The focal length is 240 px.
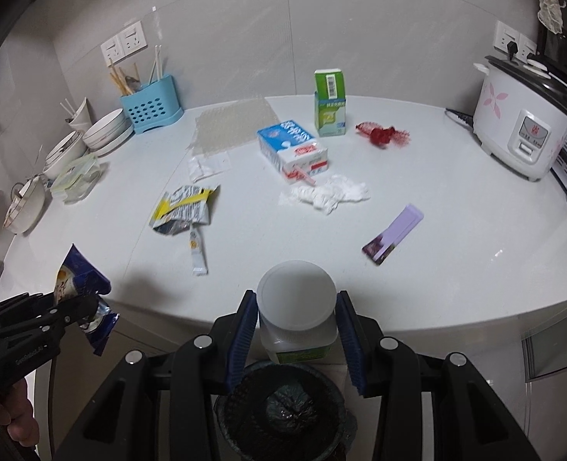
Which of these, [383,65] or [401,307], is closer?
[401,307]

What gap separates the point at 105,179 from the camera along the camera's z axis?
1.443ft

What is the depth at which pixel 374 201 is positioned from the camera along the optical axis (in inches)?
11.51

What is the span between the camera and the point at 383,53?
0.40 metres

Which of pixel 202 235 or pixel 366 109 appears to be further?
pixel 366 109

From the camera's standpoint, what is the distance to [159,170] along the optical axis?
40.7cm

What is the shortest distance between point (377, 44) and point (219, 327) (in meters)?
0.60

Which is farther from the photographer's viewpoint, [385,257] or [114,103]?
[114,103]

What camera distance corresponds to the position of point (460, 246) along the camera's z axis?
0.770 feet

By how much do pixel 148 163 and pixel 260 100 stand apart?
0.30m

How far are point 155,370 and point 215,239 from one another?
0.23 meters

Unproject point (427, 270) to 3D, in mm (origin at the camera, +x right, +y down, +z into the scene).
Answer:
(157, 43, 225)

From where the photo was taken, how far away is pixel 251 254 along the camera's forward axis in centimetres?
26.6

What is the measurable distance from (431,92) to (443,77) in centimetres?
5.8

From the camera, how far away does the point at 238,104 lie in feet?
1.71

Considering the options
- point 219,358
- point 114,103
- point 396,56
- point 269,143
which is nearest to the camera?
point 219,358

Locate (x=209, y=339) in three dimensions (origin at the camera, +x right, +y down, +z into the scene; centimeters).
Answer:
(-2.7, 3.8, 7.6)

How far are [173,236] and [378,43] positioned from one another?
568mm

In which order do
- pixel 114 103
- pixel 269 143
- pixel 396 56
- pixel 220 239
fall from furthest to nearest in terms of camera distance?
pixel 114 103
pixel 396 56
pixel 269 143
pixel 220 239

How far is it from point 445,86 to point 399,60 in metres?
0.14

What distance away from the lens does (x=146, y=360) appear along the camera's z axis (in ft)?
0.21

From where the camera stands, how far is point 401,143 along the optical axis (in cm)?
37.1

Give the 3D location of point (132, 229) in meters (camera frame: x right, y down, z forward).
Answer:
(-0.238, -0.003, 0.320)
